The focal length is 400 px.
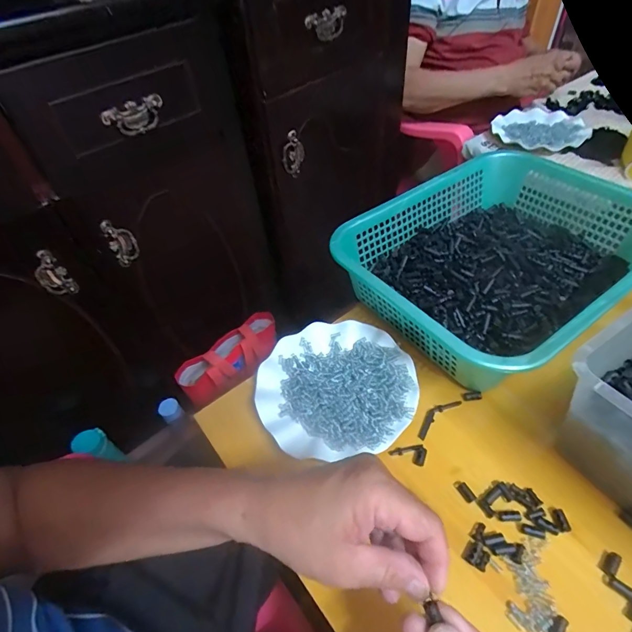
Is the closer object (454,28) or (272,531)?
(272,531)

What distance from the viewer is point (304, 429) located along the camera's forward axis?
0.439 m

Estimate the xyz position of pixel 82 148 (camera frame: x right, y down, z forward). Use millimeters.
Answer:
(-318, -228, 541)

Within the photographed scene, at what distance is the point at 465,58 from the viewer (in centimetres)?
99.4

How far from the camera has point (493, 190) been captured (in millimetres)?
668

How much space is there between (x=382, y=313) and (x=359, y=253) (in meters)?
0.102

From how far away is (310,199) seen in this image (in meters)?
0.867

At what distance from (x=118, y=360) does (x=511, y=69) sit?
1.053 metres

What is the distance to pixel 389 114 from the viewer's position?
874mm

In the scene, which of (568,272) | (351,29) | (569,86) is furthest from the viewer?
(569,86)

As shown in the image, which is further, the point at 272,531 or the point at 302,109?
the point at 302,109

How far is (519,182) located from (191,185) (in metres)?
0.546

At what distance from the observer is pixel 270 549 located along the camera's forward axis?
250 millimetres

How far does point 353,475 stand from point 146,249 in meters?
0.593

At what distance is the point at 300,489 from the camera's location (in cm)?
25.3

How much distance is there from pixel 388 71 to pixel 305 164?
0.846ft

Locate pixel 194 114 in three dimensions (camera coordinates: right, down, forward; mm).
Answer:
(-188, -313, 619)

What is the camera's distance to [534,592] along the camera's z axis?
0.332 metres

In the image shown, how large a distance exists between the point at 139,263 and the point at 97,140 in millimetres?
218

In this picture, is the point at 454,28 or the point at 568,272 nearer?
the point at 568,272

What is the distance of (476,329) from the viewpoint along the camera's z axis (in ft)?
1.557

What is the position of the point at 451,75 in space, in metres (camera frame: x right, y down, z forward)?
(0.298, -0.529, 0.877)

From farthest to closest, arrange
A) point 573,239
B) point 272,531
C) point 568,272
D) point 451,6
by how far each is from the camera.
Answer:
point 451,6
point 573,239
point 568,272
point 272,531
